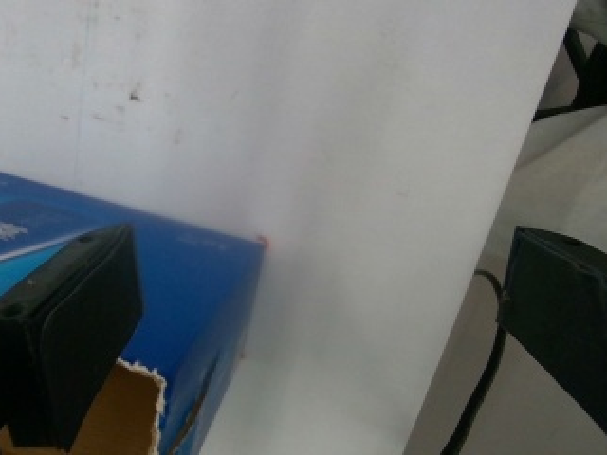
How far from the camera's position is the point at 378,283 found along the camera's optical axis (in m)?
0.296

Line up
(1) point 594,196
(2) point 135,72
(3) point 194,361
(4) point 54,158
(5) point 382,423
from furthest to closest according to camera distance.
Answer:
(1) point 594,196, (5) point 382,423, (4) point 54,158, (2) point 135,72, (3) point 194,361

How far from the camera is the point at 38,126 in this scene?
29.4 centimetres

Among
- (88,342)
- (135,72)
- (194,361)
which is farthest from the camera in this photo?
(135,72)

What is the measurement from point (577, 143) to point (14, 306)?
1.514 feet

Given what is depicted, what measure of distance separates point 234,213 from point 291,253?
0.050 meters

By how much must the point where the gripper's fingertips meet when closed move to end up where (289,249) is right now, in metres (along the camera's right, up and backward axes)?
(-0.013, -0.008, -0.182)

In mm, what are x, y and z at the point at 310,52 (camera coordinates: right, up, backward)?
(4, 112, -263)

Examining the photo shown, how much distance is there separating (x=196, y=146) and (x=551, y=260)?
0.245 m

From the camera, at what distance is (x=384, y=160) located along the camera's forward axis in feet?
0.902

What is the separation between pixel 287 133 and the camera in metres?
0.276

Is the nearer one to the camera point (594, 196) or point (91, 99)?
point (91, 99)

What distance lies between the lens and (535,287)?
0.087 meters

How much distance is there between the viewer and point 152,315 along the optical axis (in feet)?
0.582

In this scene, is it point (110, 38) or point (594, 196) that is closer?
point (110, 38)

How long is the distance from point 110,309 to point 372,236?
222mm

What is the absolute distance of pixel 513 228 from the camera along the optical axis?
0.403 meters

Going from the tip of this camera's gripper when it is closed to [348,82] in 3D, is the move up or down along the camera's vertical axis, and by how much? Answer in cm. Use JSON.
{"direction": "up", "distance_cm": 10.0}

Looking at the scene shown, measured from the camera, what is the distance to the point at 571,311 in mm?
77

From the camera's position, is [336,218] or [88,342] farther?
[336,218]

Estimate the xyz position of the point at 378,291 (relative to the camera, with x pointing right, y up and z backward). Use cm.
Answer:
(5.3, -4.5, -29.7)

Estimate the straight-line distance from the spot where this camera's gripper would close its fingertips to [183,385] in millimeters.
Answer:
86

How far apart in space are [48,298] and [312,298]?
0.809ft

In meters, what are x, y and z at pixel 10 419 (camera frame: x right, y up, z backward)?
(-0.047, -0.031, -0.063)

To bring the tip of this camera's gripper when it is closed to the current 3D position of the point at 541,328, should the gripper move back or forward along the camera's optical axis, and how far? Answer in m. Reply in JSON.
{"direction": "back", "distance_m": 0.029}

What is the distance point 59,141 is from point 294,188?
17.9 centimetres

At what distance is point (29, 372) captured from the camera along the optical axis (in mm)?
60
